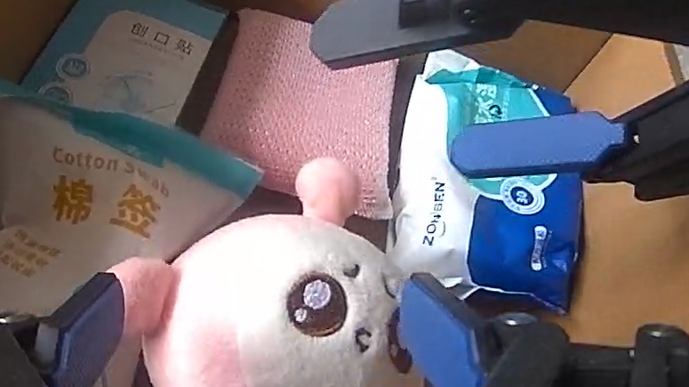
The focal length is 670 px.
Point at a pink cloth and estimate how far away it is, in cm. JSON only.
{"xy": [283, 112], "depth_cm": 31.2}
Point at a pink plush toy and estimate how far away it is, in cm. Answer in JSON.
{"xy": [273, 349], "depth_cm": 17.1}
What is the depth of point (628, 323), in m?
0.21
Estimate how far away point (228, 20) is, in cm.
34.3
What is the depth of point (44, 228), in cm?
22.1
